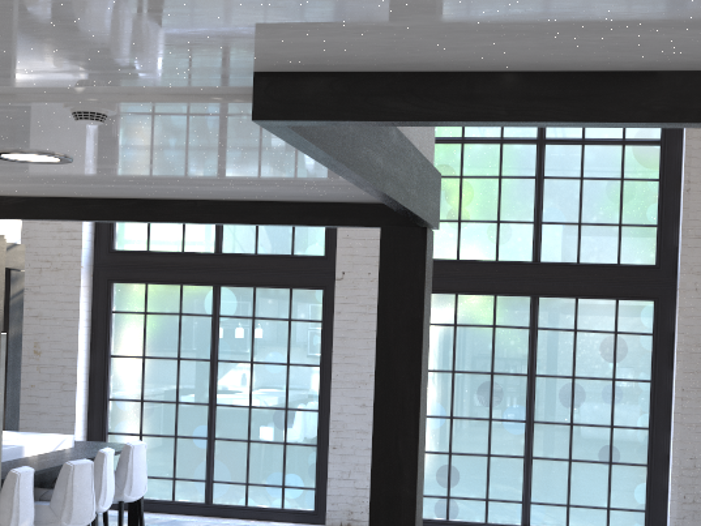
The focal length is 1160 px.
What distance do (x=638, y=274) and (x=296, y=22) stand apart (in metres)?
8.95

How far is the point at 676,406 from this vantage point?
983 cm

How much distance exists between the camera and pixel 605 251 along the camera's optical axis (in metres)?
10.4

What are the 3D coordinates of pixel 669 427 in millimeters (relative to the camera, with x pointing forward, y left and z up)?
(10078, -2808, -1449)

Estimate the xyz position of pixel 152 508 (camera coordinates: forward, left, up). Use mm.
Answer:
(11036, 1907, -2358)

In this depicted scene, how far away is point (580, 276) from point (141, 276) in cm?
416

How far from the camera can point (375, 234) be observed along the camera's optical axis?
10.5 meters

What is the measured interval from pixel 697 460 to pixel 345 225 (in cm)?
673

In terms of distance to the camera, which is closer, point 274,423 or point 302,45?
point 302,45

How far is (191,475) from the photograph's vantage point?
36.2 feet

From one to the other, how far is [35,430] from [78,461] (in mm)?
3970

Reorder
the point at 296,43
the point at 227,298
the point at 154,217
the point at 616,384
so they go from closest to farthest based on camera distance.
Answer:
the point at 296,43 → the point at 154,217 → the point at 616,384 → the point at 227,298

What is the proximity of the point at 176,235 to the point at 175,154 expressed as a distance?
325 inches

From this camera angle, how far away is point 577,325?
408 inches

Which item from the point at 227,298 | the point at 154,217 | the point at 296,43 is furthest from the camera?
the point at 227,298

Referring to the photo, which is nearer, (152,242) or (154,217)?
(154,217)

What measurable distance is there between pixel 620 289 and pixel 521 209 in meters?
1.15

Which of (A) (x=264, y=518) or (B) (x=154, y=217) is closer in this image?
(B) (x=154, y=217)

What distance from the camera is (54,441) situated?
8374mm

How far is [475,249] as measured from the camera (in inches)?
417

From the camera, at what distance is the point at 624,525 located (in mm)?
10161

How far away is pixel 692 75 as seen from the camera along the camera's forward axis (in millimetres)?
1859

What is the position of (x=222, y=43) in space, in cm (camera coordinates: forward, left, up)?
(182, 20, 34)
